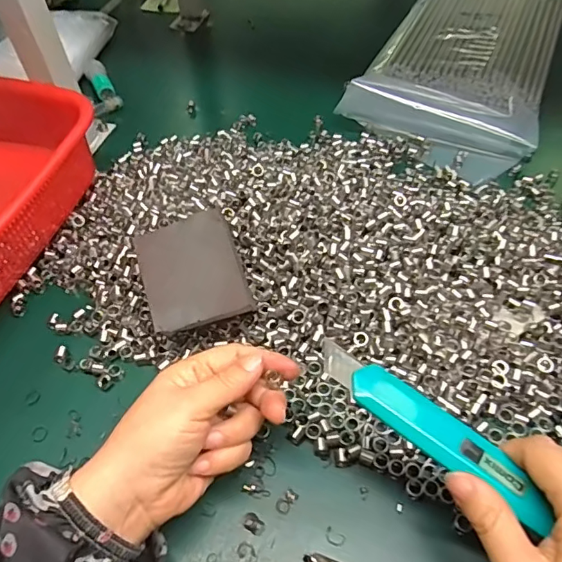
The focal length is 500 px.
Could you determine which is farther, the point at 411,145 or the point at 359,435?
the point at 411,145

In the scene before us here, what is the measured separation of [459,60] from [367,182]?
234 millimetres

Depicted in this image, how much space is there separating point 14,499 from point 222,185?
280mm

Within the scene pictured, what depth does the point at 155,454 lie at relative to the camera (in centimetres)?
25.0

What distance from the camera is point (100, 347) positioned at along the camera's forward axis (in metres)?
0.372

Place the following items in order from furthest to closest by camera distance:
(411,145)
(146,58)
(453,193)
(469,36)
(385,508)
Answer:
(146,58), (469,36), (411,145), (453,193), (385,508)

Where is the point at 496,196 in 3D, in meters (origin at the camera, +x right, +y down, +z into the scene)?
(0.201, -0.079, 0.463)

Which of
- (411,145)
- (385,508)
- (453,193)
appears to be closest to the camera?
(385,508)

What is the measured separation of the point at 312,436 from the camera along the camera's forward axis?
0.322 m

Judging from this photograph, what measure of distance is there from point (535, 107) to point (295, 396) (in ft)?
1.396

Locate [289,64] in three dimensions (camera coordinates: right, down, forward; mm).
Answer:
(14, -341, 787)

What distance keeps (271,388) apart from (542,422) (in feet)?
0.595

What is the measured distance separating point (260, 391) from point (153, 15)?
2.307 ft

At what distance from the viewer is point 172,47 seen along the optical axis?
2.410 feet

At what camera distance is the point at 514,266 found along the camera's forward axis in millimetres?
382

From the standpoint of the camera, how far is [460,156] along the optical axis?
1.673 ft

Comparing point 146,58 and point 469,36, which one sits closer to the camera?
point 469,36

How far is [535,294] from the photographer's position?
0.372 meters

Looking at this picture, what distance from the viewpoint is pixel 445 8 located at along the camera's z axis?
0.652 meters

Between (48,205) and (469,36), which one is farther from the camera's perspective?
(469,36)

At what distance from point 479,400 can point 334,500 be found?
11.8 centimetres

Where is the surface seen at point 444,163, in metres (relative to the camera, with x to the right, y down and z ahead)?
(0.167, -0.120, 0.505)

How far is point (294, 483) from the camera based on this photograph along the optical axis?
0.309m
